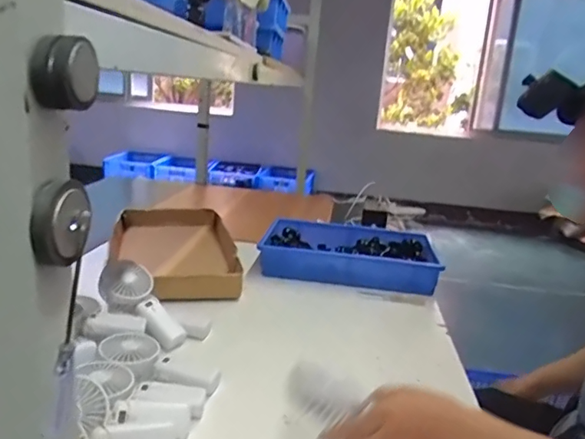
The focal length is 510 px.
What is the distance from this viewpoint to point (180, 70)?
3.110ft

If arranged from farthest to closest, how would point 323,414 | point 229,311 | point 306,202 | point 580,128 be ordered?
point 306,202, point 229,311, point 580,128, point 323,414

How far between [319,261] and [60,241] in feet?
3.04

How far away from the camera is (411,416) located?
55.1cm

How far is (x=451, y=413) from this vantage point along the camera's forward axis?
538 mm

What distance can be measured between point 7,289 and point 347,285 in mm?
952

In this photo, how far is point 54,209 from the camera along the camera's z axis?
0.811ft

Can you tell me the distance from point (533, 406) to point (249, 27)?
0.95m

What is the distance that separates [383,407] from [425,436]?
0.05 metres

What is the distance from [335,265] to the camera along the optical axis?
115.9cm

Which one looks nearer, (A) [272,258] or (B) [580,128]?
(B) [580,128]

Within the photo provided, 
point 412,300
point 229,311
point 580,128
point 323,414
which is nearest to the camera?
point 323,414

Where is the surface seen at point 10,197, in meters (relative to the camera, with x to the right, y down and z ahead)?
(-0.137, -0.011, 0.248)

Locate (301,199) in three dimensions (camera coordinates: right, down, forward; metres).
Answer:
(0.035, -0.080, 2.025)

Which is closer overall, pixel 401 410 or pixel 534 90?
pixel 401 410

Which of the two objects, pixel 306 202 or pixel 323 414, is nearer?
pixel 323 414

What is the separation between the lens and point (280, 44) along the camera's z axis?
1.29 metres

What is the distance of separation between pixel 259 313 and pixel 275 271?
146 millimetres

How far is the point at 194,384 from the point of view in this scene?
72.0cm

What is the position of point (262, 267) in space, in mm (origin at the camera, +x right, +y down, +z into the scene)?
(-67, 109, 1160)

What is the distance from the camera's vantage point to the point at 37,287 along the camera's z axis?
259 millimetres

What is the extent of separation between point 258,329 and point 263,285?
0.13 m

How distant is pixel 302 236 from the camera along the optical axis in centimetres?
137.1
